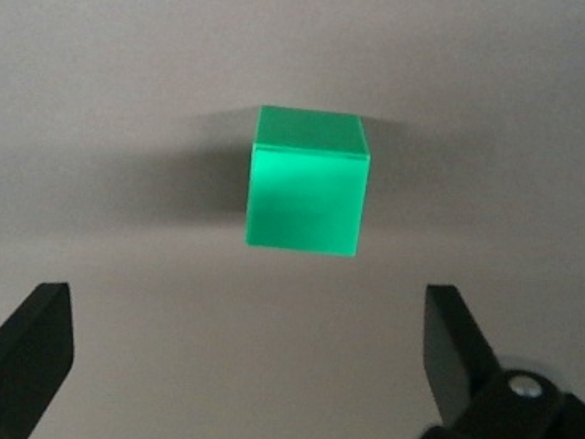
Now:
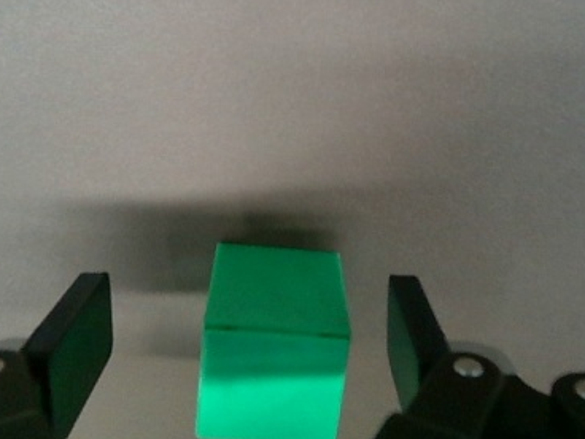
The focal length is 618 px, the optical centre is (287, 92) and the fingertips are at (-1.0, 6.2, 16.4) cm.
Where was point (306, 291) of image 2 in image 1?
[332, 133]
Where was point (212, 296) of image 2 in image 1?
[258, 134]
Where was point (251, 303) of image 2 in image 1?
[290, 137]
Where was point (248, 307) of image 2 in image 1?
[287, 140]
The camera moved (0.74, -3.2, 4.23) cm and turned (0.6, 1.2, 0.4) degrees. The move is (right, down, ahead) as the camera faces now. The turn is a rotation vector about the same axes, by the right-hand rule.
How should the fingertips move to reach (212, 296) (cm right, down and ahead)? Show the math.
In image 1: (258, 134)
Lens distortion: small
Without the rotation = (258, 134) rotated by (-0.6, -1.2, -0.4) degrees = (245, 141)
Shift in y = 141 − 296 = -155 px
Pixels from centre = 141 − 92 = 49 px
Depth = (focal length × move down − pixels from centre × move ahead) / shift = (618 × (-3.2) − 49 × 4.23) / (-155) = (-1977.6 − 207.27) / (-155) = -2184.87 / (-155) = 14.1 cm
Right of the camera = (x − centre x) × depth / focal length = (212 − 287) × 14.1 / 618 = -1.7 cm
Down from the camera = (y − centre y) × depth / focal length = (296 − 92) × 14.1 / 618 = 4.7 cm
Offset = (right, down, depth) − fingertips = (-1.7, 4.7, 14.1) − (-1.0, 6.2, 16.4) = (-0.7, -1.5, -2.3) cm
If I closed now, would that point be between the fingertips? maybe
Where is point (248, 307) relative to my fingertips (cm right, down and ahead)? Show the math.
In image 1: (287, 140)
Lens distortion: small
Without the rotation = (287, 140) rotated by (-0.6, -1.2, -0.4) degrees = (274, 147)
Shift in y = 147 − 307 = -160 px
Pixels from centre = 147 − 92 = 55 px
Depth = (focal length × move down − pixels from centre × move ahead) / shift = (618 × (-3.2) − 55 × 4.23) / (-160) = (-1977.6 − 232.65) / (-160) = -2210.25 / (-160) = 13.8 cm
Right of the camera = (x − centre x) × depth / focal length = (248 − 287) × 13.8 / 618 = -0.9 cm
Down from the camera = (y − centre y) × depth / focal length = (307 − 92) × 13.8 / 618 = 4.8 cm
Offset = (right, down, depth) − fingertips = (-0.9, 4.8, 13.8) − (-1.0, 6.2, 16.4) = (0.1, -1.4, -2.6) cm
If I closed now, would that point be between the fingertips? maybe
